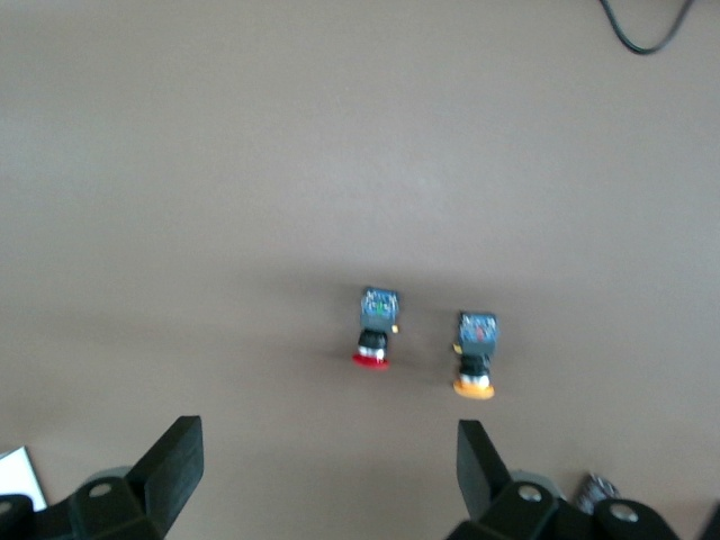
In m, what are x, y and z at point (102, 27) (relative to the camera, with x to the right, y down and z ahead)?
(-0.267, -0.251, 0.443)

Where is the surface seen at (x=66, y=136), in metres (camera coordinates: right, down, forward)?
(-0.315, -0.144, 0.458)

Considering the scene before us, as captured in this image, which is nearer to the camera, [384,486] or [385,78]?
[385,78]

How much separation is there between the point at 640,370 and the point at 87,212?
600 millimetres

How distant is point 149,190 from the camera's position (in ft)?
1.50

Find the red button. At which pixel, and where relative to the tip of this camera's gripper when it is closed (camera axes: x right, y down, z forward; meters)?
(375, 327), offset (0.023, -0.005, 0.259)

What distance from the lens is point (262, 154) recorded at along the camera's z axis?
0.44 m

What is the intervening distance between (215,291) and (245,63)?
0.773ft

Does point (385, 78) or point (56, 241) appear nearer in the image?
point (385, 78)

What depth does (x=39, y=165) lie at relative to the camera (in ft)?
1.52

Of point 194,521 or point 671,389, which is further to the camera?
point 194,521

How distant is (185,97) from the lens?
17.46 inches

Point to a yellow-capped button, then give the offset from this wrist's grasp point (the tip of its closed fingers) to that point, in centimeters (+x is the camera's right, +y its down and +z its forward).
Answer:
(477,353), offset (12.1, 1.9, 25.4)

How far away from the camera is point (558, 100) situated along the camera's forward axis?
414 mm

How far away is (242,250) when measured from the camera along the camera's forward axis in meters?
0.46

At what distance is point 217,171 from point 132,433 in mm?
310

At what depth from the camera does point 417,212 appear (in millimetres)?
436

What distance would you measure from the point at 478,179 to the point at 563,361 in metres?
0.20

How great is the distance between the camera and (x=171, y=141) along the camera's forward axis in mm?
449
